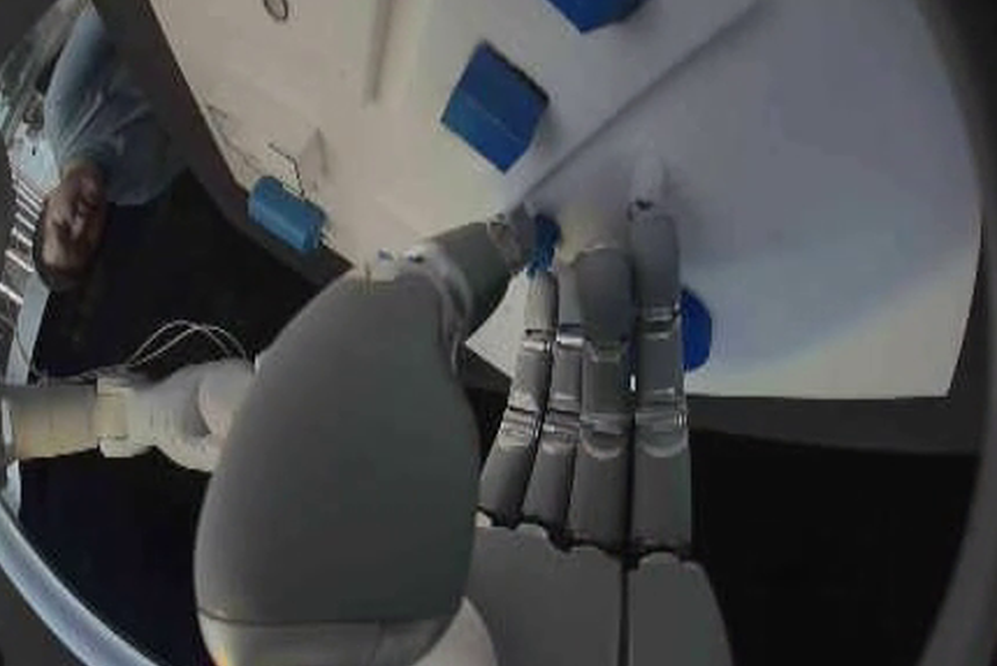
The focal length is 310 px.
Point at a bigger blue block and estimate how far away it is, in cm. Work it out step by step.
Pixel: (495, 107)
Endpoints: (460, 80), (532, 138)
Apparent size = √((532 − 460)² + (138 − 80)²) = 92 px
Physical size ≈ 2.0 cm
Distance from the camera = focal length × physical size / apparent size = 310 × 2.0 / 92 = 6.7 cm
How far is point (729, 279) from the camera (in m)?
0.09
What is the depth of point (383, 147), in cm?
12.7
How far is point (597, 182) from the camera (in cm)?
9.0
